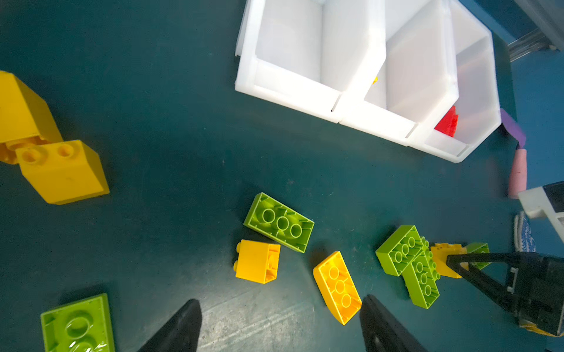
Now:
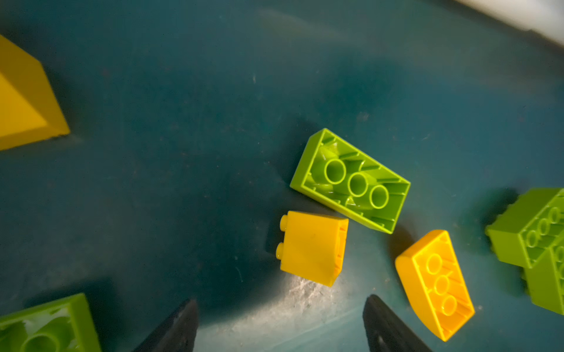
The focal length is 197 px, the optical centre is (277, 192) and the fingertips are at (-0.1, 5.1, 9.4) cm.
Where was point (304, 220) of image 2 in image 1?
[250, 245]
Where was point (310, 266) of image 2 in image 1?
[254, 275]
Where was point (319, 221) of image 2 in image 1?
[258, 245]
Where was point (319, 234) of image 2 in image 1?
[258, 253]
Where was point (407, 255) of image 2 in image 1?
[316, 267]
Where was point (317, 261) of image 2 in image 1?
[257, 269]
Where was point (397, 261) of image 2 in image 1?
[313, 272]
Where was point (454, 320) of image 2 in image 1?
[350, 311]
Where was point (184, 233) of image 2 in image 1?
[174, 254]
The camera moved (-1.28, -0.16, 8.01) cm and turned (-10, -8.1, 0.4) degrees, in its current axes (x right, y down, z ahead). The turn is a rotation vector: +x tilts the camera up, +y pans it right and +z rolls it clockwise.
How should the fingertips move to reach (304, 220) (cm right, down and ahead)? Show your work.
Match in image 1: (250, 245)
Lens distortion: small
Corrected for the turn = (250, 245) rotated by (10, 8.1, -0.4) degrees = (279, 209)
Shift in x = 279 − 304 = -25 px
Pixels from centre = 279 − 277 = 2 px
Depth = (focal length × move right − pixels from centre × move ahead) / shift = (197 × (-1.28) − 2 × 8.01) / (-25) = (-252.16 − 16.02) / (-25) = -268.18 / (-25) = 10.7 cm
Right of the camera = (x − centre x) × depth / focal length = (304 − 277) × 10.7 / 197 = 1.5 cm
Down from the camera = (y − centre y) × depth / focal length = (220 − 192) × 10.7 / 197 = 1.5 cm
From the fingertips = (right, down, depth) − fingertips = (1.5, 1.5, 10.7) − (-0.1, 5.1, 9.4) = (1.6, -3.6, 1.3) cm
Is that point where the fingertips would close? no
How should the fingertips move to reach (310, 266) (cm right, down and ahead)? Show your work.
Match in image 1: (254, 275)
Lens distortion: small, but non-square pixels can throw off triangulation
Depth by eye ≈ 10.3 cm
Right of the camera ≈ 1.7 cm
Down from the camera ≈ 3.6 cm
From the fingertips = (right, down, depth) − fingertips = (1.7, 3.6, 10.3) − (-0.1, 5.1, 9.4) = (1.8, -1.5, 0.9) cm
Is that point where the fingertips would close? maybe
